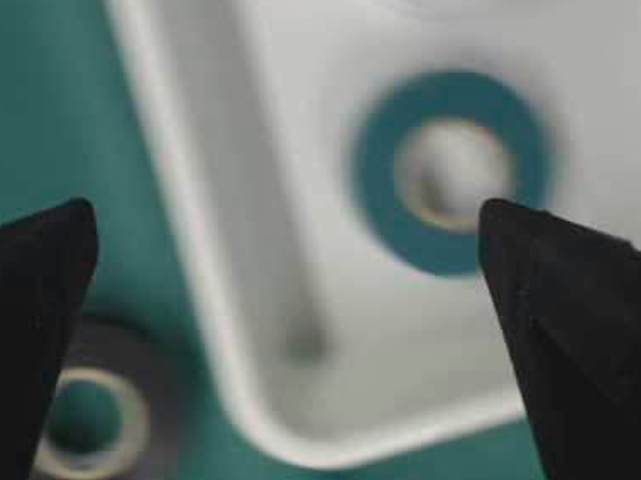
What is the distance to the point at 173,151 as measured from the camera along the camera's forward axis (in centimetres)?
32.9

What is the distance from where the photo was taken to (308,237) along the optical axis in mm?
379

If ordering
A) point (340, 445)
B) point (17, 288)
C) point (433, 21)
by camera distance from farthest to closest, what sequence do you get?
point (433, 21) > point (340, 445) > point (17, 288)

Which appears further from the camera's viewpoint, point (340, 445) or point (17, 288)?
point (340, 445)

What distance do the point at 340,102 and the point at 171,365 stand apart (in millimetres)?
107

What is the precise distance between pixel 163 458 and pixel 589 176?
179 mm

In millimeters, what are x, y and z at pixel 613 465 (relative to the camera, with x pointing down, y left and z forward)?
(25, -32, 123)

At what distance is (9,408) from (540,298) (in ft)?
0.21

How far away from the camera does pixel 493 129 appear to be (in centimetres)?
36.8

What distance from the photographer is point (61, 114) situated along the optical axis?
0.36 m

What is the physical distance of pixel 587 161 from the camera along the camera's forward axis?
0.39m

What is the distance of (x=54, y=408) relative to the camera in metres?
0.37

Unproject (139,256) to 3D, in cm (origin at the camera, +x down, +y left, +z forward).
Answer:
(0.5, 6.1, 36.9)

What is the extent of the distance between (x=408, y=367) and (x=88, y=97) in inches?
5.58

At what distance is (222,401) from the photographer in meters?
0.38

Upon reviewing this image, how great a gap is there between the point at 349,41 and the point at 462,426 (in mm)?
134

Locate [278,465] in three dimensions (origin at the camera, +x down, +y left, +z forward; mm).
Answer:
(78, 15, 385)

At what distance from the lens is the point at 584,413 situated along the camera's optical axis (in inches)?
5.03

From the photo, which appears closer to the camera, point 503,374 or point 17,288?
point 17,288

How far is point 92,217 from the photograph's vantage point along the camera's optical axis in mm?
152

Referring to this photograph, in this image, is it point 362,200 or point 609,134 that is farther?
point 609,134

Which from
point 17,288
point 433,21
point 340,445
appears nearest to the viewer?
point 17,288

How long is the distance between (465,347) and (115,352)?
120 mm
